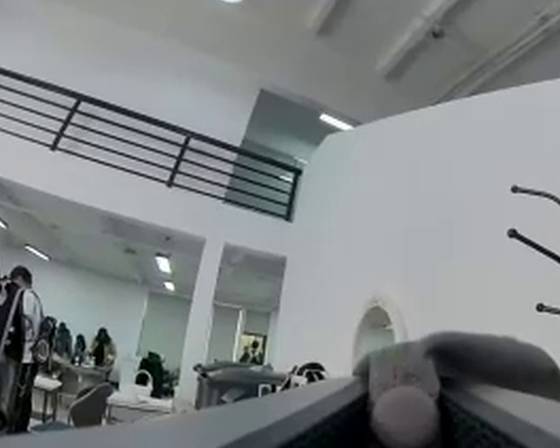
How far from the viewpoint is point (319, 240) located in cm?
308.3

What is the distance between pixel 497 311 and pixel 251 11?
620.2 centimetres

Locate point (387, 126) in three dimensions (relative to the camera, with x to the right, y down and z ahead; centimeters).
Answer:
(80.0, -77.9, 234.6)

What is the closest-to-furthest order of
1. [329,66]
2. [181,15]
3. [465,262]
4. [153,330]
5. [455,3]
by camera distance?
[465,262]
[455,3]
[181,15]
[329,66]
[153,330]

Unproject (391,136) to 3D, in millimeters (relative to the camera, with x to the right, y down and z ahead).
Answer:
(794, -659, 2226)

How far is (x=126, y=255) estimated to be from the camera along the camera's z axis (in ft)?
19.561

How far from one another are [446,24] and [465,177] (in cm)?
459.7

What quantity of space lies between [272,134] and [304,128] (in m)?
0.571

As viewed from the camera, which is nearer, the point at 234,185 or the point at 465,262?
the point at 465,262

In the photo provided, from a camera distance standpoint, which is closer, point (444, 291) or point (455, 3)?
point (444, 291)

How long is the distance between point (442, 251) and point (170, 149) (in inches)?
153.80

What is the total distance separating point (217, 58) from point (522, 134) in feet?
16.627

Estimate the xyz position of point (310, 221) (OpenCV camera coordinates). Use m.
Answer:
(0.328, -0.023, 3.548)

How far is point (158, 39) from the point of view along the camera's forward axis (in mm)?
4920

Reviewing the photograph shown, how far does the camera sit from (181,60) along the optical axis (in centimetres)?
489.2

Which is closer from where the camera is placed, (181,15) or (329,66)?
(181,15)

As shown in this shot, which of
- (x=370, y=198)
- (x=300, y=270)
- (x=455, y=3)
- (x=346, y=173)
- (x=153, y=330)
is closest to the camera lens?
(x=370, y=198)

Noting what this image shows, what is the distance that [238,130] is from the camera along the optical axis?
4.781 meters

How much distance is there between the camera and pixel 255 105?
500.9 cm

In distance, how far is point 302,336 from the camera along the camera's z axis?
2869 mm

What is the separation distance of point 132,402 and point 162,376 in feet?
10.133

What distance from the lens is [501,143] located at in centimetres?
112.7

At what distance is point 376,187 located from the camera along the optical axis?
2.220 meters
